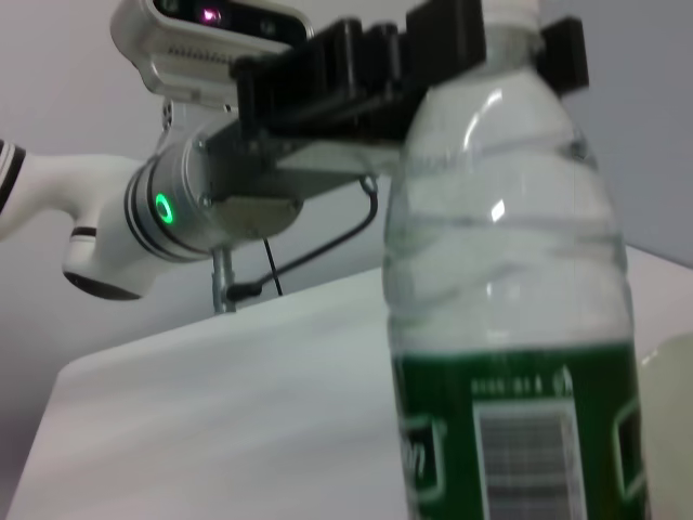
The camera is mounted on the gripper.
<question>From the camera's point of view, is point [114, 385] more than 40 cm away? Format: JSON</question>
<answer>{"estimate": true}</answer>
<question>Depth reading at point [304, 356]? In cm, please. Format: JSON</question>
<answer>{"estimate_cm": 60.1}</answer>
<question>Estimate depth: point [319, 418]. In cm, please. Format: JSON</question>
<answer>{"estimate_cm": 49.9}</answer>
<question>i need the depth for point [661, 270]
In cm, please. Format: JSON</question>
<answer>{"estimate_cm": 61.7}</answer>
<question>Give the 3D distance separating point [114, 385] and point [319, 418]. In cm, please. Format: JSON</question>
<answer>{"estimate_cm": 24.3}</answer>
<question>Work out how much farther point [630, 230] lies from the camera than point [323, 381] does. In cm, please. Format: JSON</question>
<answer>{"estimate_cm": 13.7}</answer>
